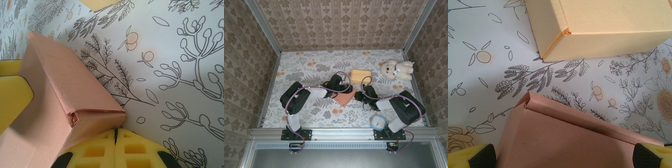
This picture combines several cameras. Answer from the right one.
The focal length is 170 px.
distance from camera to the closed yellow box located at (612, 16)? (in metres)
0.130 m

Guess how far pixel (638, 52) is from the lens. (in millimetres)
200 mm

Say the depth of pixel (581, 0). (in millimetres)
120 mm

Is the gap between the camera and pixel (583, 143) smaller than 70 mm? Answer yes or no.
no

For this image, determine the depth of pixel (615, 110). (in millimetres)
161 mm

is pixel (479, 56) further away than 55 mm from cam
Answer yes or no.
yes

